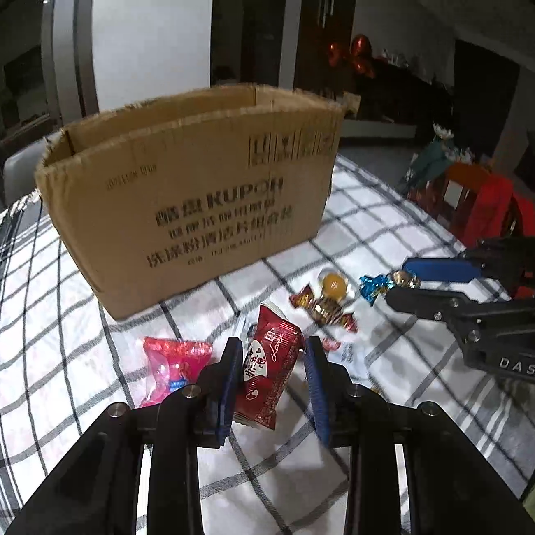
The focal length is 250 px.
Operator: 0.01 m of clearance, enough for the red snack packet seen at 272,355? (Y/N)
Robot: N
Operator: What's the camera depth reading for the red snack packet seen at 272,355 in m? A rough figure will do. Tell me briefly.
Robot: Estimated at 0.11 m.
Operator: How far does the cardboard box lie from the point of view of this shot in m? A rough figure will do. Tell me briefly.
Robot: Depth: 0.15 m.
